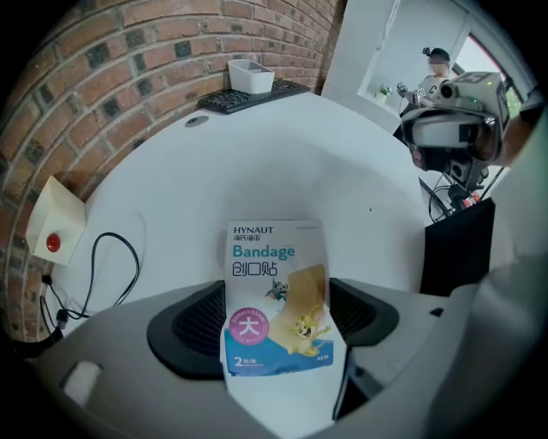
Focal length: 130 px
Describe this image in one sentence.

A wrist-camera view of a gripper at a white table by a brick wall, with a bandage packet between its jaws and a person with other robotic gear in the background at right.

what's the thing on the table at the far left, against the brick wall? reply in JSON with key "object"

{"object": "white box with a red button on it"}

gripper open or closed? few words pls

Partly open, around a packet

How big is the depth gap between the bandage packet @ 272,258 and pixel 345,287 (cm)?

~2.4 cm.

